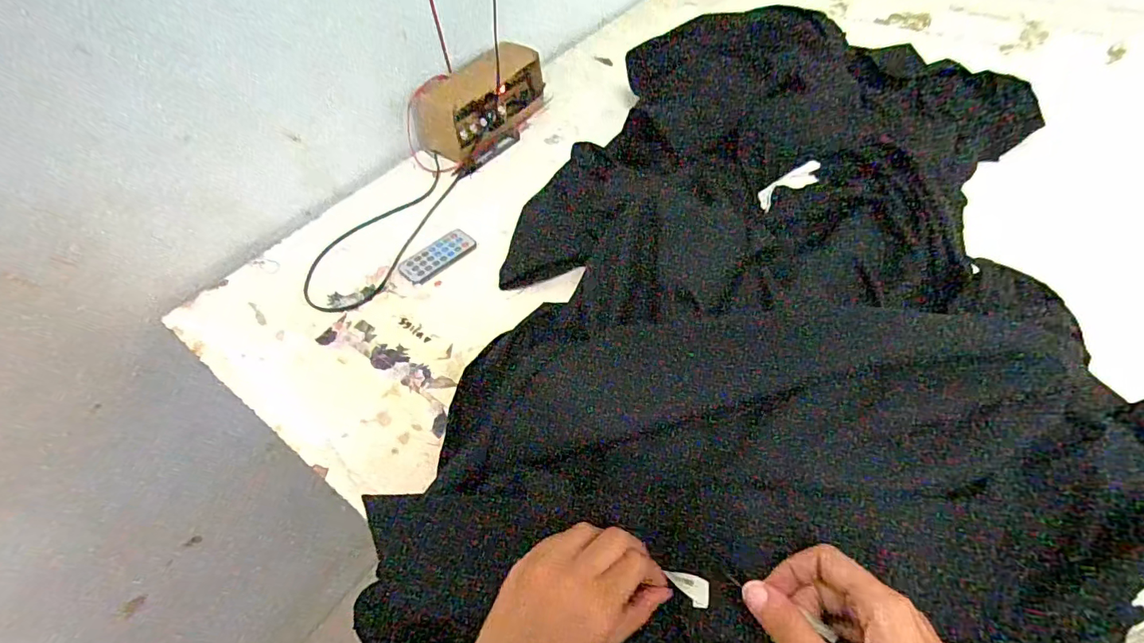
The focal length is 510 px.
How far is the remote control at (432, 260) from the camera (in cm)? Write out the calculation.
Edges: (403, 278), (470, 236)
Physical size parallel to the image plane ≈ 8.9 cm
Size in pixels = √((470 - 403)² + (278 - 236)²) = 79 px
Distance = focal length × physical size / size in pixels = 510 × 8.9 / 79 = 57.5 cm
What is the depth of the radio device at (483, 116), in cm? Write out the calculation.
Edges: (417, 140), (542, 73)
Physical size parallel to the image plane ≈ 19.5 cm
Size in pixels = √((542 - 417)² + (140 - 73)²) = 142 px
Distance = focal length × physical size / size in pixels = 510 × 19.5 / 142 = 70.0 cm
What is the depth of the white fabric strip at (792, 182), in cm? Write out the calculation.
Edges: (758, 202), (821, 166)
Physical size parallel to the image plane ≈ 6.9 cm
Size in pixels = √((821 - 758)² + (202 - 166)²) = 73 px
Distance = focal length × physical size / size in pixels = 510 × 6.9 / 73 = 48.2 cm
